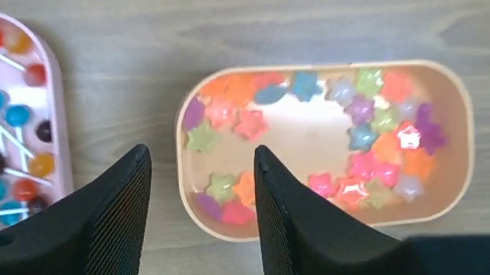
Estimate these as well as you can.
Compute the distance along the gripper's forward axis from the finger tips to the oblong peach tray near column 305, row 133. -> Approx. 10.3 cm.
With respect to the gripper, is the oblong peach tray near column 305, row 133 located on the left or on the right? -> I'm going with right.
